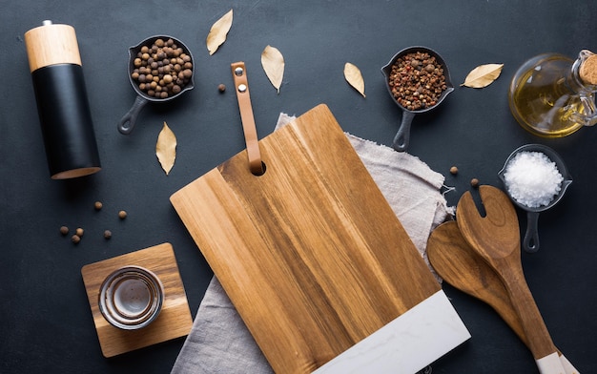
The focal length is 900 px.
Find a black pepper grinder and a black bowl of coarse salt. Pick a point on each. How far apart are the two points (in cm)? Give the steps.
Black pepper grinder: at (61, 101), depth ≈ 96.2 cm
Black bowl of coarse salt: at (534, 184), depth ≈ 99.3 cm
Gap in the image plane ≈ 52.1 cm
Depth gap = 99.3 − 96.2 = 3.1 cm
Distance = √(gap in the image plane² + depth gap²) = √(52.1² + 3.1²) = 52.2 cm
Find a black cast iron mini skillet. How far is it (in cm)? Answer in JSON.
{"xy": [534, 212], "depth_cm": 99.4}
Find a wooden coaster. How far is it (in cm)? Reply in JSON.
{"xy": [171, 306], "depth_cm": 99.5}
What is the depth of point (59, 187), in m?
1.017
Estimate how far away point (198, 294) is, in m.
1.008
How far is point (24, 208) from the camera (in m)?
1.014
